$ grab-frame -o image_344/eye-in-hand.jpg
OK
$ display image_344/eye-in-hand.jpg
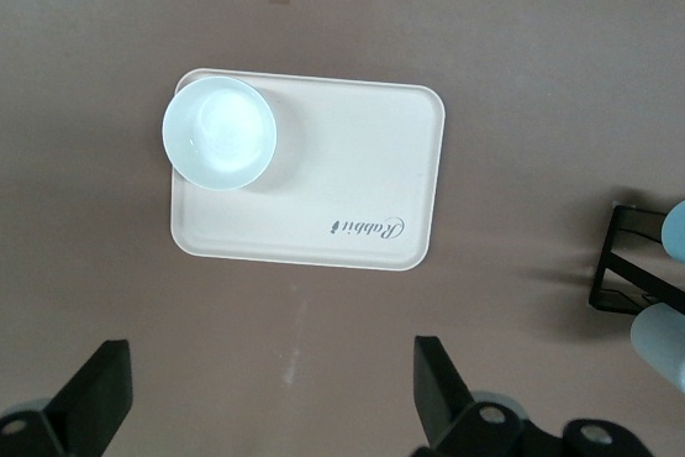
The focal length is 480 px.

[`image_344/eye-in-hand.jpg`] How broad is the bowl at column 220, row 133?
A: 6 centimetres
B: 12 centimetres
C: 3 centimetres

B

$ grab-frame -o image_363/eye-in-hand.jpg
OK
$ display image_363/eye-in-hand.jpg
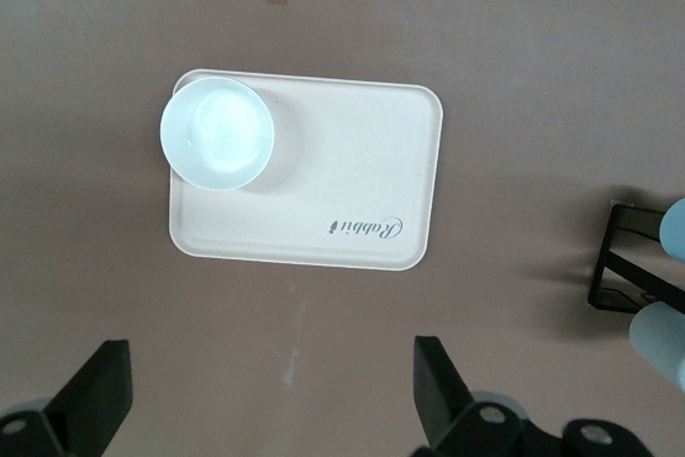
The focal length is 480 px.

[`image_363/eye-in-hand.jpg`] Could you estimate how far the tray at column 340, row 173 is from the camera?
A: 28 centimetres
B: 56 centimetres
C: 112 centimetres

B

